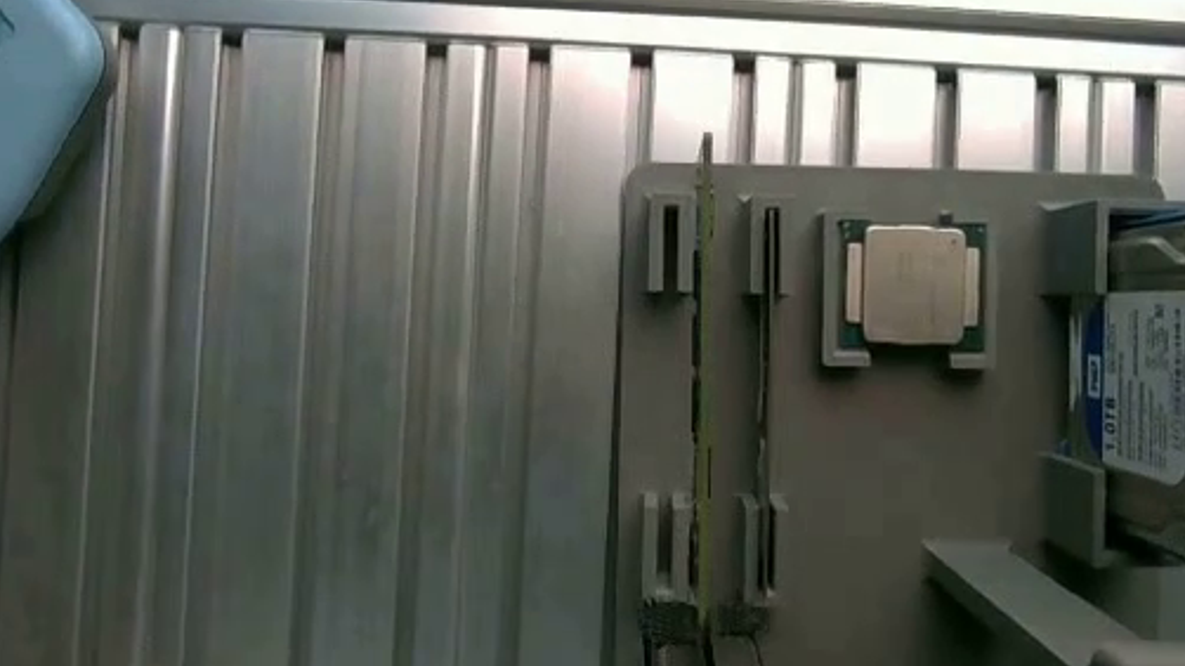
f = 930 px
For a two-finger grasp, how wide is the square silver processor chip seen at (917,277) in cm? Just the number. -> 3.8
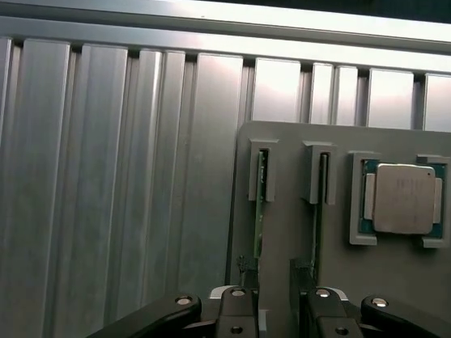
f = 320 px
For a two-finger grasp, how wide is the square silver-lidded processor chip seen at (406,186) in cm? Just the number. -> 3.7
